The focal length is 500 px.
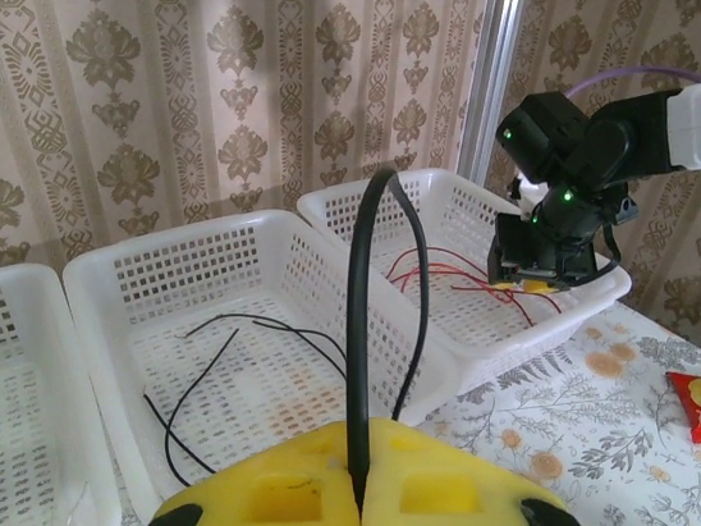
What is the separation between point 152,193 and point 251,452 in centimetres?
32.7

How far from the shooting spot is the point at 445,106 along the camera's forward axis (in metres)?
0.81

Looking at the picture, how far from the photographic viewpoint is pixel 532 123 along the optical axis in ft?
1.45

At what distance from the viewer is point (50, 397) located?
48.5 cm

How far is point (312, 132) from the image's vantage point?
2.250 ft

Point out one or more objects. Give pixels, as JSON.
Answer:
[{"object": "black cable", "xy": [354, 339]}]

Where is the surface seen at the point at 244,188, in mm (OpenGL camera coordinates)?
(-141, 99, -667)

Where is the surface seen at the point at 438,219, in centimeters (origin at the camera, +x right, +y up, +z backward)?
(13.6, 6.7, -77.3)

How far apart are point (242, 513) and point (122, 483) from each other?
35.2cm

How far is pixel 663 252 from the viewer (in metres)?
0.68

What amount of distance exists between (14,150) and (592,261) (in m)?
0.59

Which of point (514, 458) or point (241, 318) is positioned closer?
point (514, 458)

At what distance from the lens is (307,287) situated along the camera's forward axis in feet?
1.94

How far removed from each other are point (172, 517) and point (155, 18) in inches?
21.85

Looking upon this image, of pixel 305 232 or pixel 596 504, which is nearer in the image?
pixel 596 504

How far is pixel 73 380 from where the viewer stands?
0.39 m

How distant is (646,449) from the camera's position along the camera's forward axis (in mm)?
483

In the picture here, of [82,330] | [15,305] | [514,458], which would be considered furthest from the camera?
[15,305]
